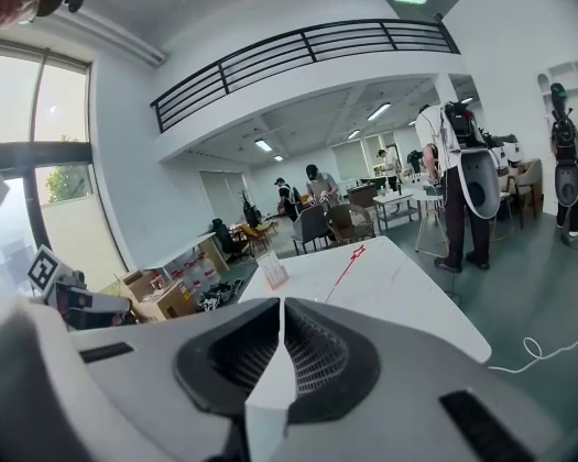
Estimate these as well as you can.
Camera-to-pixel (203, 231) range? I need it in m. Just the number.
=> 3.55
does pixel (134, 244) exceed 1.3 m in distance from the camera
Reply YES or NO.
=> YES
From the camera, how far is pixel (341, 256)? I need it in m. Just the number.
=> 0.76
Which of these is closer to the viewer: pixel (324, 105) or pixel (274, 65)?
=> pixel (274, 65)
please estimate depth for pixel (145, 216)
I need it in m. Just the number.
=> 2.13
